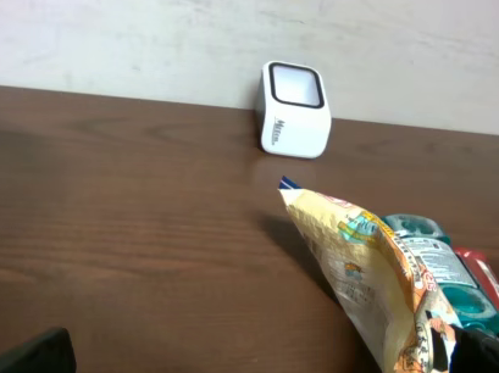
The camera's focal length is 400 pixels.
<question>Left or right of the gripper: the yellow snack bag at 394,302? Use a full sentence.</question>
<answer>For alignment with the yellow snack bag at 394,302, the direction of travel is right.</answer>
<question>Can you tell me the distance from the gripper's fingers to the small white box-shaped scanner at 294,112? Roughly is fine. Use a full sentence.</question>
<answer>Distance from the claw tips to the small white box-shaped scanner at 294,112 is estimated at 43 centimetres.</answer>
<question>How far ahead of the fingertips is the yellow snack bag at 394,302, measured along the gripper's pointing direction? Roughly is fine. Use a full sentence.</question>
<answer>Depth-wise, along the approach, the yellow snack bag at 394,302 lies in front of the fingers by 12 centimetres.</answer>
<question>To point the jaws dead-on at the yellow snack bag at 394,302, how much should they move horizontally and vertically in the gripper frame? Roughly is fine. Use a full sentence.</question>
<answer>The sideways and vertical offset from the gripper's axis to the yellow snack bag at 394,302 is 8 centimetres to the right and 8 centimetres down.</answer>
